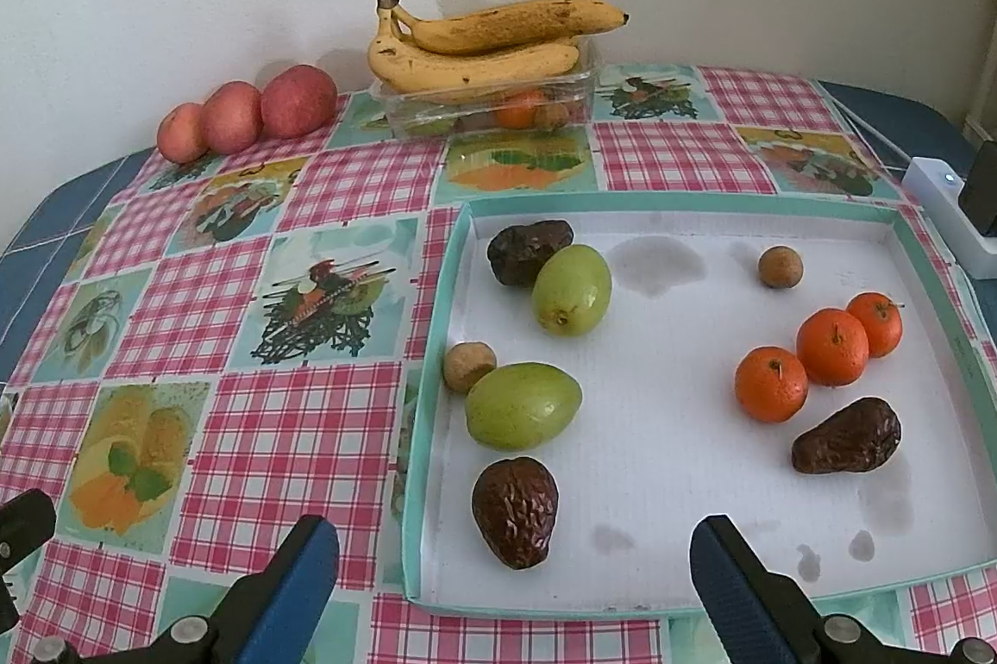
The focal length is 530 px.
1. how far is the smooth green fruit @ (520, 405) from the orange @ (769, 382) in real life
It's about 4.4 inches.
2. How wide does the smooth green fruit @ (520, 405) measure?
I'd say 2.0 inches.
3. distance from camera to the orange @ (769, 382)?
8.6 inches from the camera.
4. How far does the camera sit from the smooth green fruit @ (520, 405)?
The depth is 8.7 inches.
